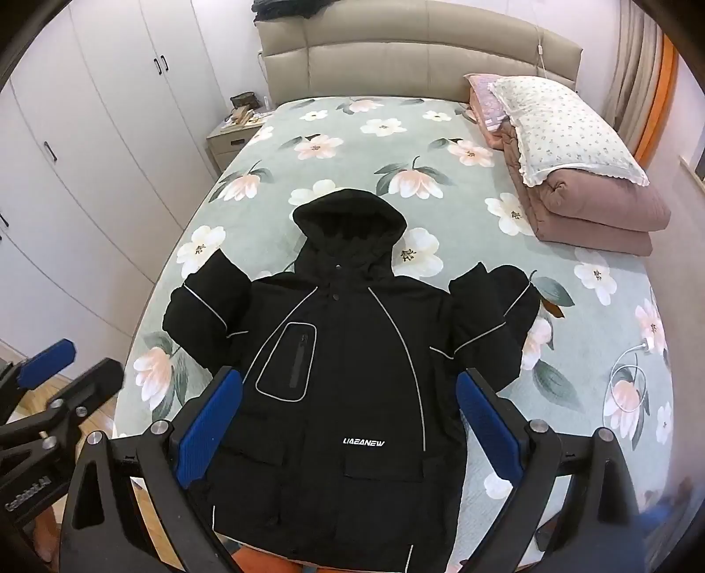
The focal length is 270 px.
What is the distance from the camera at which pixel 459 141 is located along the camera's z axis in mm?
1001

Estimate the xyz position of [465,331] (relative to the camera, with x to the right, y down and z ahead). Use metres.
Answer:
(0.202, 0.071, 0.449)

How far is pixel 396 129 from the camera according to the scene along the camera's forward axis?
1072 millimetres

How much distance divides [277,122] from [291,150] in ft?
1.337

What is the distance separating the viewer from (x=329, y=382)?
50.4 centimetres

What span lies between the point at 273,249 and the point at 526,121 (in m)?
0.960

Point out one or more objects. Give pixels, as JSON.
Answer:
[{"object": "white cable", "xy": [630, 379]}]

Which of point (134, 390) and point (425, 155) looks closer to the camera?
point (134, 390)

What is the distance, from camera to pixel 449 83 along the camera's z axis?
42.24 inches

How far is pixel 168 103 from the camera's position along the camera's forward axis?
1015 mm

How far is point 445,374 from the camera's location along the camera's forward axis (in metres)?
0.470

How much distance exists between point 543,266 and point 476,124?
0.923 metres

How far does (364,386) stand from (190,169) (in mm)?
1726

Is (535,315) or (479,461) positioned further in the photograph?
(535,315)

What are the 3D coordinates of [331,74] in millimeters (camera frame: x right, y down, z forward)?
(-122, -1220, 1152)

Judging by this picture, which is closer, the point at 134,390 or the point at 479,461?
the point at 479,461

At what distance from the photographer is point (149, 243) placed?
119.6 centimetres

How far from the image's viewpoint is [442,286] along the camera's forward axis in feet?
2.081
